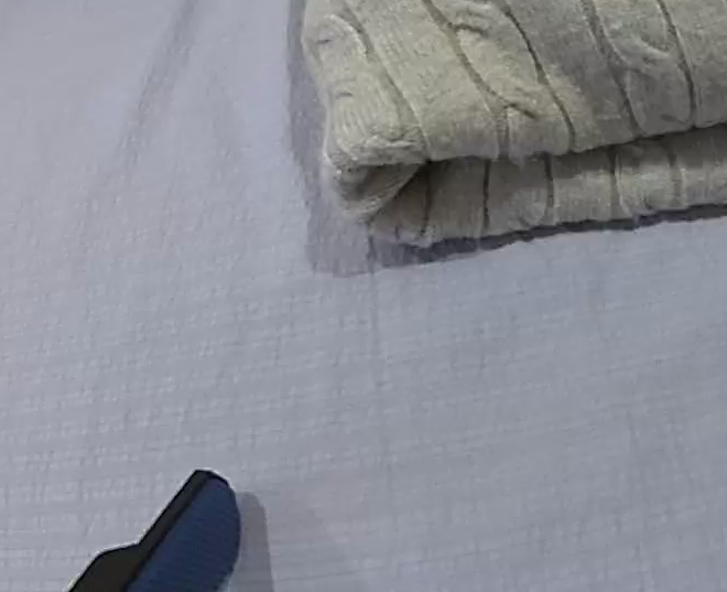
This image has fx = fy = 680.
Which of the spot at (481, 389) and the spot at (132, 221) is at the greater distance from the camera? Reply in plain English.
Answer: The spot at (132, 221) is further away.
Depth check: which is nearer the camera, the spot at (480, 281) or the spot at (680, 447)? Reply in plain English.
Answer: The spot at (680, 447), by the look of it.
Depth to the spot at (299, 581), please. Give it in inches. Reply in plain English.
Answer: Looks like 4.5 inches.
How much distance separates the camera from the spot at (259, 426)? Give it in inches. Reply in plain English.
Answer: Roughly 5.2 inches from the viewpoint.
How far back from the lens is the spot at (111, 221)? Give it in inches. Reply in plain English.
Answer: It's 6.7 inches away.
Between the spot at (480, 281) and the spot at (111, 221), what's the distance? Give it in inches. Reply in plain English.
Answer: Approximately 3.9 inches.
Measure the straight-line distance from the spot at (259, 426) to the spot at (481, 389). Give it in inches. Reply in plain English.
Answer: It's about 1.8 inches.
